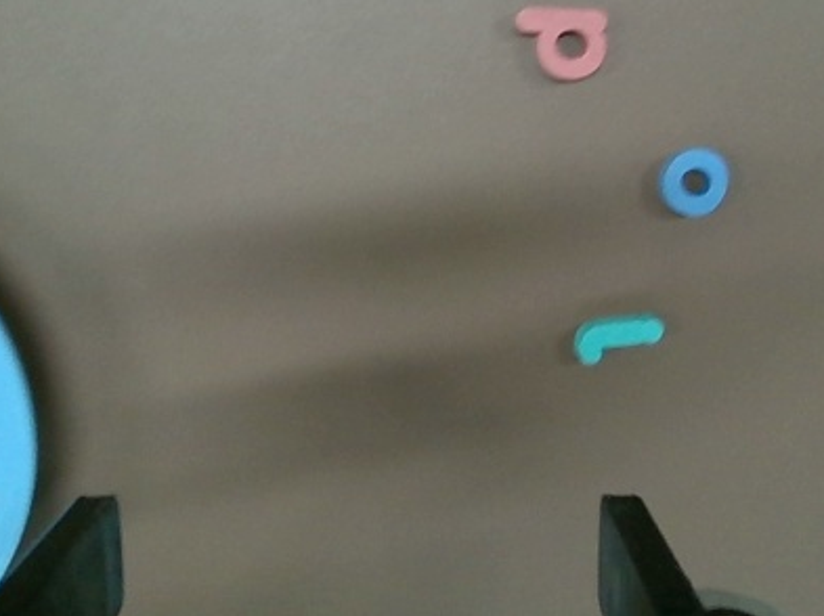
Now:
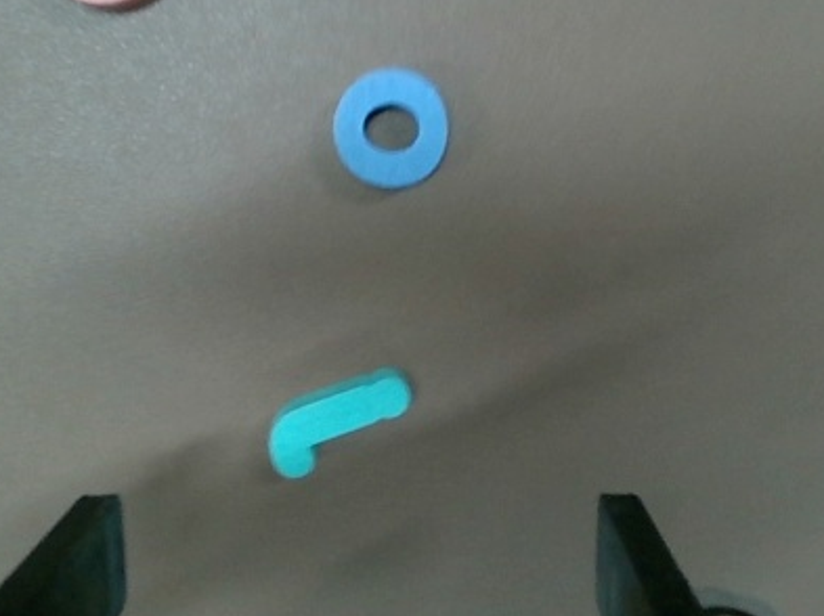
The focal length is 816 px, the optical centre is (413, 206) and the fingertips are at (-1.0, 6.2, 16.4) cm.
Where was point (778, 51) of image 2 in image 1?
out of view
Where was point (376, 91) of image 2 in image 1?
[694, 159]
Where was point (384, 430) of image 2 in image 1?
[642, 352]
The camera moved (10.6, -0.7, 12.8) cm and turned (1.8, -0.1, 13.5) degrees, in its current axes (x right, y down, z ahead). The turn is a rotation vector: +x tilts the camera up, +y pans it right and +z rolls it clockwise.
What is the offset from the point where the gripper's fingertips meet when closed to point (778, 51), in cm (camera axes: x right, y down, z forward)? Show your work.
In image 1: out of view, so can't triangulate
Depth by eye: about 18.6 cm
Right of the camera = (x - centre x) * depth / focal length = (778 - 413) * 18.6 / 816 = 8.3 cm
Down from the camera = (y - centre y) * depth / focal length = (51 - 206) * 18.6 / 816 = -3.5 cm
From the fingertips = (right, down, depth) - fingertips = (8.3, -3.5, 18.6) - (-1.0, 6.2, 16.4) = (9.3, -9.7, 2.2) cm
If I closed now, would that point be between the fingertips? no
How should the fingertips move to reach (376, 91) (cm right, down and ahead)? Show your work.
In image 1: (694, 159)
Lens distortion: small
With the camera's turn undone = (694, 159) rotated by (-1.8, 0.1, -13.5) degrees = (679, 120)
Disparity in x = 679 - 376 = 303 px
Pixels from centre = 679 - 413 = 266 px
Depth = (focal length * move right - pixels from centre * move ahead) / disparity = (816 * 10.6 - 266 * 12.8) / 303 = (8649.6 - 3404.8) / 303 = 5244.8 / 303 = 17.3 cm
Right of the camera = (x - centre x) * depth / focal length = (376 - 413) * 17.3 / 816 = -0.8 cm
Down from the camera = (y - centre y) * depth / focal length = (91 - 206) * 17.3 / 816 = -2.4 cm
From the fingertips = (right, down, depth) - fingertips = (-0.8, -2.4, 17.3) - (-1.0, 6.2, 16.4) = (0.2, -8.6, 0.9) cm
If I closed now, would that point be between the fingertips? no
